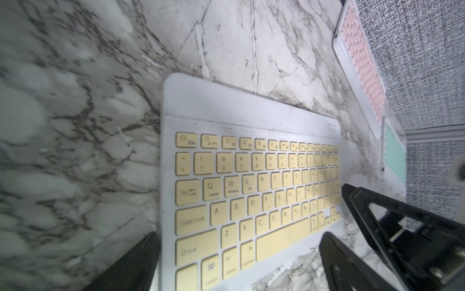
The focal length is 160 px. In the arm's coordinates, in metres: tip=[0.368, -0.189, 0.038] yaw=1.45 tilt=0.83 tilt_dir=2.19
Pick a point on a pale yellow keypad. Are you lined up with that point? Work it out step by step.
Pale yellow keypad: pixel (183, 157)
Spot straight below the gripper: (217, 227)
Offset right in the picture ≈ -0.024 m
Offset up in the picture ≈ 0.045 m
Picture right, in the arm's axes = (cos(yaw), sin(yaw)) = (cos(1.45), sin(1.45)) = (0.121, 0.993)
Picture up, in the arm's axes = (-sin(yaw), cos(yaw)) = (-0.993, 0.121)
Move = offset right × picture right + offset up × picture up = -0.024 × (0.121, 0.993) + 0.045 × (-0.993, 0.121) = (-0.048, -0.018) m
Goal = tip + move = (0.368, -0.189) + (-0.048, -0.018) = (0.320, -0.207) m
Length of the move = √((-0.048)² + (-0.018)²) = 0.051 m
Lined up (within 0.02 m)? 0.051 ≥ 0.02, so no
